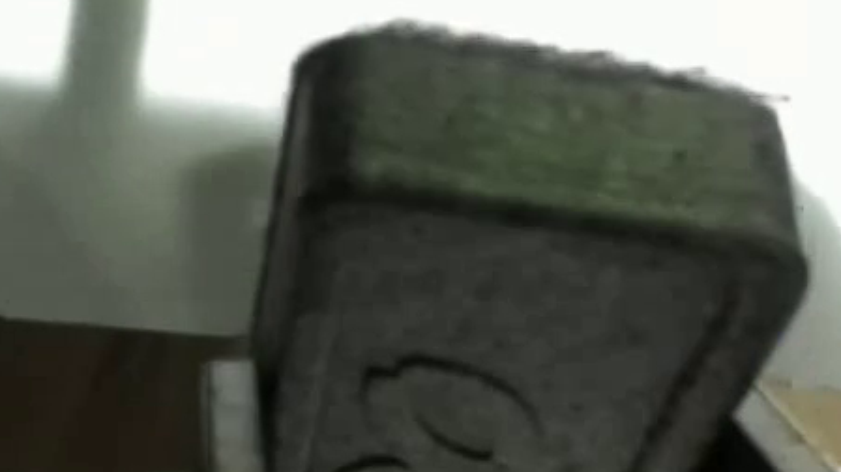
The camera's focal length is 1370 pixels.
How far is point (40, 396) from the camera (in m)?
0.554
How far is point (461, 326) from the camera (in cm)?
13.4
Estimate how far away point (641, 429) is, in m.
0.140
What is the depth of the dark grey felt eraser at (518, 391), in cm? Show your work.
Physical span ≈ 4.8 cm
Edges: (254, 348), (720, 425)
Apparent span = √((720 − 254)² + (425 − 348)²) = 472 px
Distance from the camera = focal length × physical span / apparent span = 1370 × 4.8 / 472 = 13.9 cm
